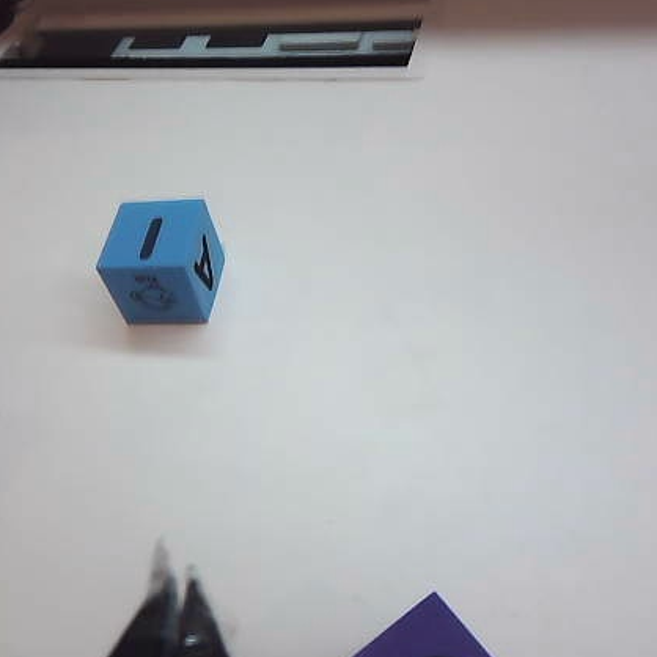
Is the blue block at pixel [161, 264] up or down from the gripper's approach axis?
down

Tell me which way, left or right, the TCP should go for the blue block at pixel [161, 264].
left

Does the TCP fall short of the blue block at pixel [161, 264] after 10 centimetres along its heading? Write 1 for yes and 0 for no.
1

